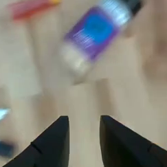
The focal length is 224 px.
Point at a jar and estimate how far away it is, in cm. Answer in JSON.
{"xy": [99, 27], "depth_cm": 23.9}
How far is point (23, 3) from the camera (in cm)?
27.5
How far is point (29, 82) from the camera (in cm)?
29.0
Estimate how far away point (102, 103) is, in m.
0.287
